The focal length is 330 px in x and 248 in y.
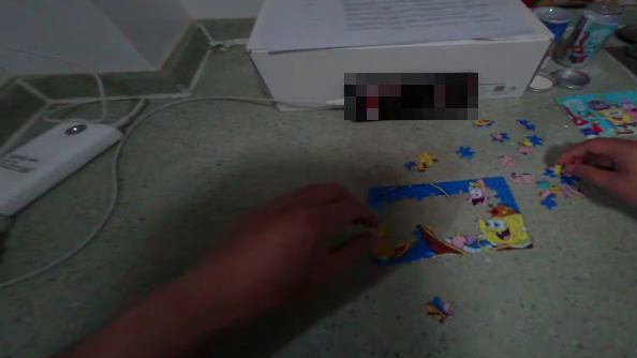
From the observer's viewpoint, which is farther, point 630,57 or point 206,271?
point 630,57

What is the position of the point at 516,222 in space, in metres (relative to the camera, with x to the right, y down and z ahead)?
(0.197, 0.060, 0.307)

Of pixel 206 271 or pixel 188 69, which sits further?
pixel 188 69

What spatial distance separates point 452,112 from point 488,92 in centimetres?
7.9

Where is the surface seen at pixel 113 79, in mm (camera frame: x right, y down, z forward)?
(-255, -174, 493)

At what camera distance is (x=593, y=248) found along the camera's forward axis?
277mm

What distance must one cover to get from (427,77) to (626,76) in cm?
34.3

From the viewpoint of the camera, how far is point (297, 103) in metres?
0.427

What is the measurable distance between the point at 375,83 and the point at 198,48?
1.099 feet

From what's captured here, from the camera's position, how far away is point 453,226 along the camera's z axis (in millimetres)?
320

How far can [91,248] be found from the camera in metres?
0.396

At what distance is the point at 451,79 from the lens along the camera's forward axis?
14.52 inches

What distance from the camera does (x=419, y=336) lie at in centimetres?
28.1

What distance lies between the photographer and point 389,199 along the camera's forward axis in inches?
14.03

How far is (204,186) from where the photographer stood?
415 mm

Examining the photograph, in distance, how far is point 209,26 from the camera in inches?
22.87

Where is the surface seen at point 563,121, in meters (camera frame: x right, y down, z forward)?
(0.318, -0.094, 0.363)

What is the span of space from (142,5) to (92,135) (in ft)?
0.752

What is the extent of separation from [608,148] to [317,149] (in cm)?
31.8

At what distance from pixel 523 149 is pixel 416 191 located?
0.151m
